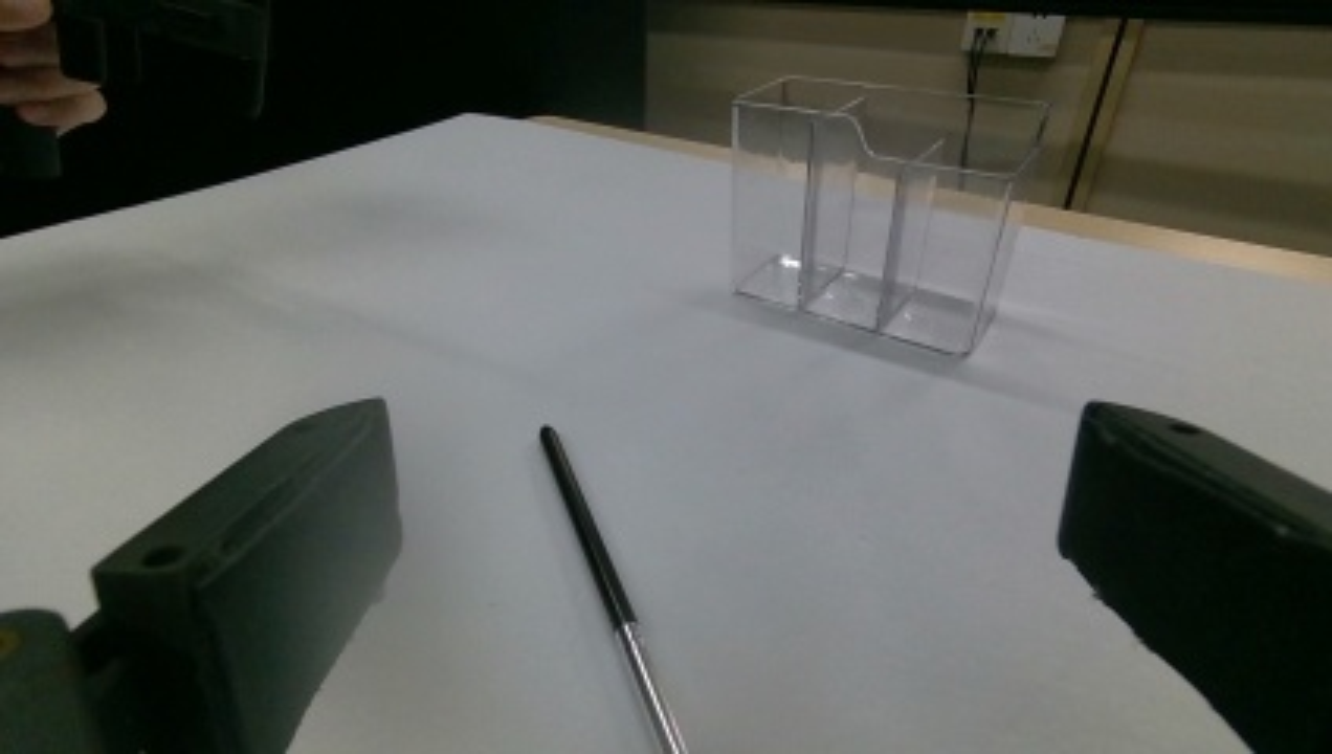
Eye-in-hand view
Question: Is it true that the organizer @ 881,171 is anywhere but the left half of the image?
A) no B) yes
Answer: B

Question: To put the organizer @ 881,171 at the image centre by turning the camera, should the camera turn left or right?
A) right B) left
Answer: A

